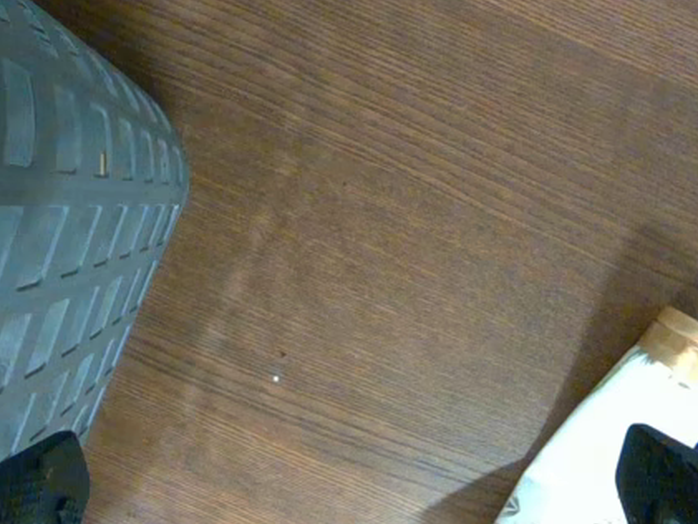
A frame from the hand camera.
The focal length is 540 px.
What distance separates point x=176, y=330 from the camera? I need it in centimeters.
32.3 cm.
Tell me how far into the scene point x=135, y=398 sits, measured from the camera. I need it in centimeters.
32.8 cm.
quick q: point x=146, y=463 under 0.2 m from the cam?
No.
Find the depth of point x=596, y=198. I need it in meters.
0.299 m.
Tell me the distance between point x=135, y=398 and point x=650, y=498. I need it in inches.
12.1 in.
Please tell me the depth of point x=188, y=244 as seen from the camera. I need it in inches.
12.5 in.
